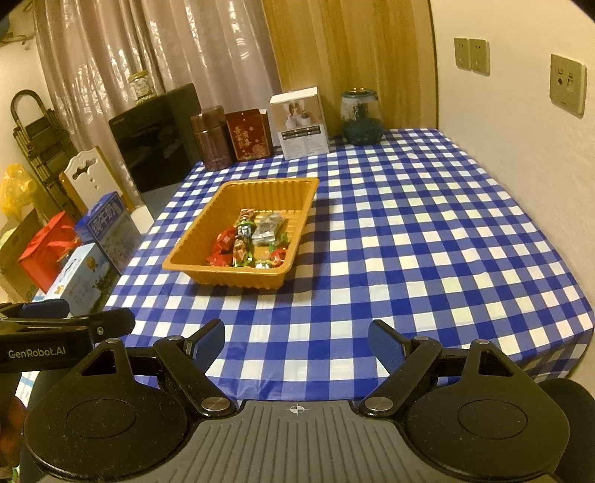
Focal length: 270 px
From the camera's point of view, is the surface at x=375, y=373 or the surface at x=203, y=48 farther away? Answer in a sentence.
I'd go with the surface at x=203, y=48.
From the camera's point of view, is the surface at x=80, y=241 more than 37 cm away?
Yes
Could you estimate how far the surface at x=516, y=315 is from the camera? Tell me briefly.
Approximately 29 cm.
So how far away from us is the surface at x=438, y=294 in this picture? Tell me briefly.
Maybe 35 cm.
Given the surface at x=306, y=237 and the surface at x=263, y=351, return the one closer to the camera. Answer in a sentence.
It's the surface at x=263, y=351.
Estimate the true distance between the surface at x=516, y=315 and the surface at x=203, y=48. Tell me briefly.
Around 188 cm.
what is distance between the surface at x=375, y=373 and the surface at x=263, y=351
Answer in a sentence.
My estimate is 14 cm.
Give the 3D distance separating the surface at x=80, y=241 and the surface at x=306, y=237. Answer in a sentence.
I get 99 cm.
